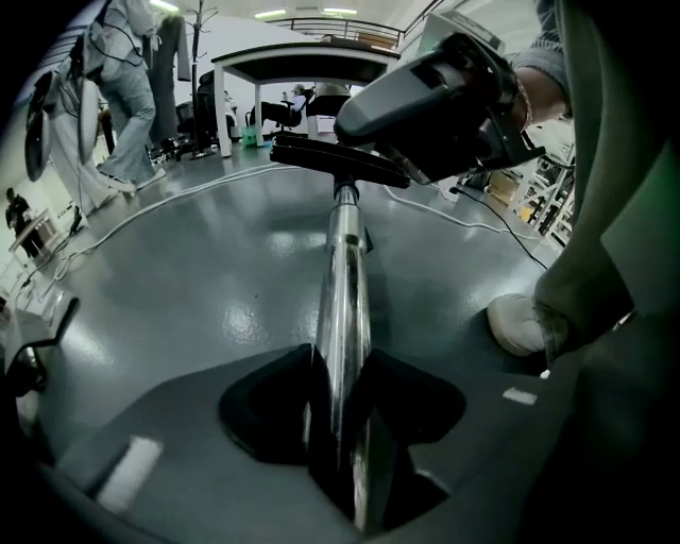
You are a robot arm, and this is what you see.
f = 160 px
Give the pixel coordinates of the glossy grey floor. column 191, row 286
